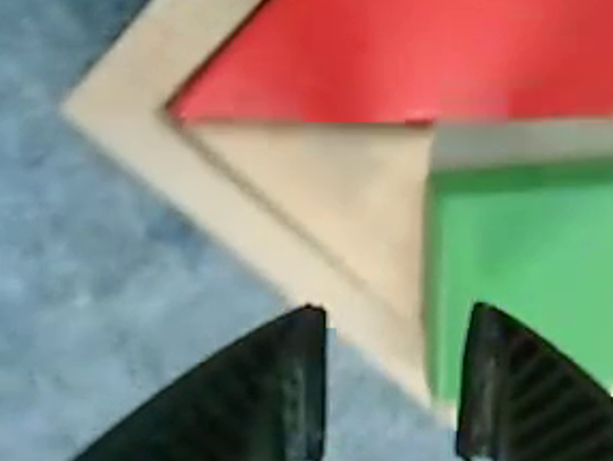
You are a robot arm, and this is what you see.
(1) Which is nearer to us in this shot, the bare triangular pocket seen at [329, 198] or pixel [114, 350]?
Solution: The bare triangular pocket seen at [329, 198].
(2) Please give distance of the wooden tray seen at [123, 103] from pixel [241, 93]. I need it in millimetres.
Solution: 17 mm.
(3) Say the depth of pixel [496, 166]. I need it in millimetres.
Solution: 136 mm.
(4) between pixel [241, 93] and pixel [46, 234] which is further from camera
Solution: Pixel [46, 234].
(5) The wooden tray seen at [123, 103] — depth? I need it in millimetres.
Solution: 135 mm.
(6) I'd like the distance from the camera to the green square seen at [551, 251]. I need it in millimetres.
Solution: 134 mm.
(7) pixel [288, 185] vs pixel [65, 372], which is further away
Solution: Pixel [65, 372].
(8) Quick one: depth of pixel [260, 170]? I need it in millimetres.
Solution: 137 mm.
